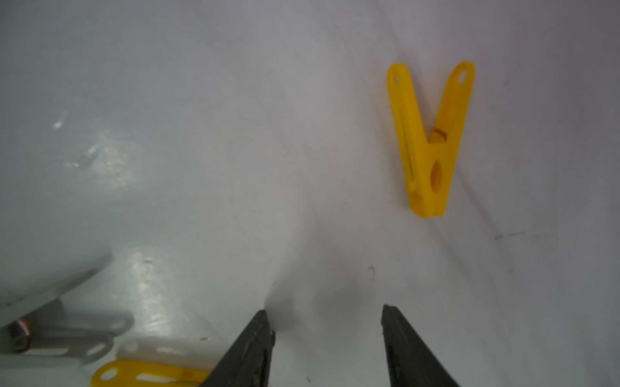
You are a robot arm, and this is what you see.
depth of the spot at pixel (542,218)
A. 28 millimeters B. 112 millimeters C. 56 millimeters
Answer: B
The spot at pixel (293,134) further away than the spot at pixel (381,331)?
A. No B. Yes
Answer: A
Checking: how far is the spot at pixel (254,82) from my camera right now?
A. 82 millimeters B. 49 millimeters C. 138 millimeters
Answer: A
Distance of the spot at pixel (254,82) relative to the spot at pixel (381,331)?
A. 121 millimeters B. 473 millimeters C. 934 millimeters D. 239 millimeters
Answer: A
Where along the depth axis is the spot at pixel (512,226), counting from the camera?
A. 196 millimeters B. 110 millimeters
Answer: B
